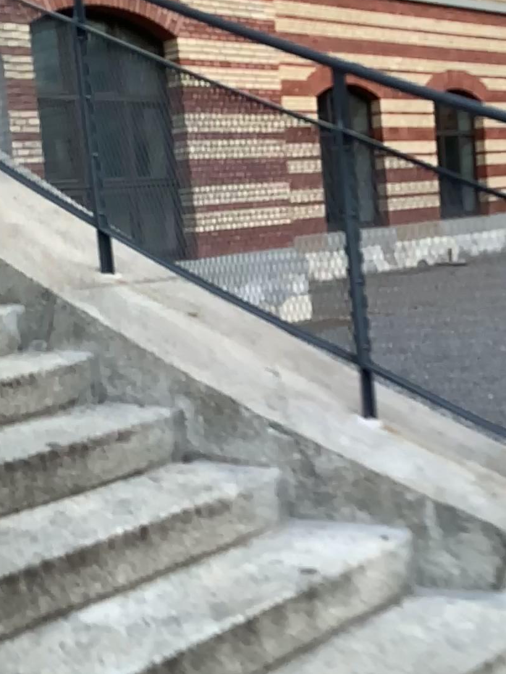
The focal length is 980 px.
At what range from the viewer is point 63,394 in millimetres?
2793

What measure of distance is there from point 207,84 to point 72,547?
4.64 feet

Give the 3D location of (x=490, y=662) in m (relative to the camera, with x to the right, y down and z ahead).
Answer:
(0.49, 0.68, 2.05)

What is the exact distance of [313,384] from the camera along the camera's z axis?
111 inches

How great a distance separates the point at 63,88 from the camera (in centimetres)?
328

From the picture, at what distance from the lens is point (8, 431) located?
256 centimetres

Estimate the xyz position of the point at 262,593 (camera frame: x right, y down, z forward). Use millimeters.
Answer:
(22, 543, 2104)

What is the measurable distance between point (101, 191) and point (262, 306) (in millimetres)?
753

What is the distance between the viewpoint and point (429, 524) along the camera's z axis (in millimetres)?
2362

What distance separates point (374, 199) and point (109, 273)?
39.4 inches

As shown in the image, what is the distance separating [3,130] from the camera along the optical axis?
3.59m

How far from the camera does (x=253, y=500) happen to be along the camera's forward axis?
8.03ft

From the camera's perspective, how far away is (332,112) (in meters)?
2.64

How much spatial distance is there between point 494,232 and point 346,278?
0.43 m

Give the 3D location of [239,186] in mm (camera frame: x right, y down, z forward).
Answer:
(-39, -442, 2844)

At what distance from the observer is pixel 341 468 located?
2457 mm
